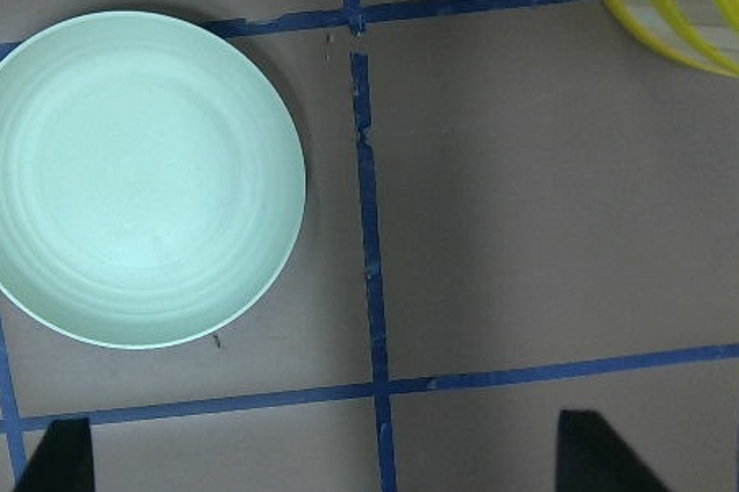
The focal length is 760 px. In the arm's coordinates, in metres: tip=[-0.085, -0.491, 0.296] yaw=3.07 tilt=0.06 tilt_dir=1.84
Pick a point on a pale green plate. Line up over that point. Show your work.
Pale green plate: at (133, 179)
Where the gripper would land: (274, 176)
Error right in the picture ≈ -0.084 m
Error up in the picture ≈ -0.002 m
Picture right, in the arm's axes = (cos(yaw), sin(yaw)) = (cos(3.07), sin(3.07)) = (-0.997, 0.072)
Picture up, in the arm's axes = (-sin(yaw), cos(yaw)) = (-0.072, -0.997)
Move = error right × picture right + error up × picture up = -0.084 × (-0.997, 0.072) + (-0.002) × (-0.072, -0.997) = (0.084, -0.004) m
Target = tip + move = (-0.085, -0.491) + (0.084, -0.004) = (-0.001, -0.495) m
Length of the move = √(0.084² + (-0.004)²) = 0.084 m
Lined up before moving (within 0.02 m)? 0.084 ≥ 0.02, so no
